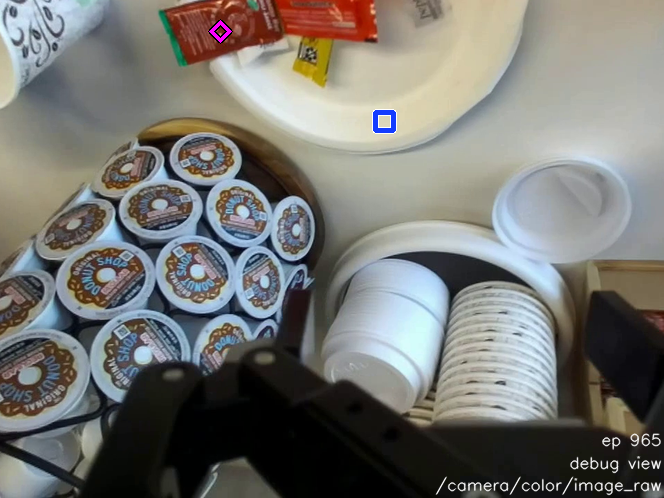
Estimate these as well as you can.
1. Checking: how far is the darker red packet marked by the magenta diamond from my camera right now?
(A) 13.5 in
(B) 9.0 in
(A)
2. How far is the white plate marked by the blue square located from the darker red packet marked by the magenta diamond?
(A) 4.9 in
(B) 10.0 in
(A)
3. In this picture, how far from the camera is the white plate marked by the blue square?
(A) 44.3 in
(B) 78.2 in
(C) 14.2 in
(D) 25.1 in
(C)
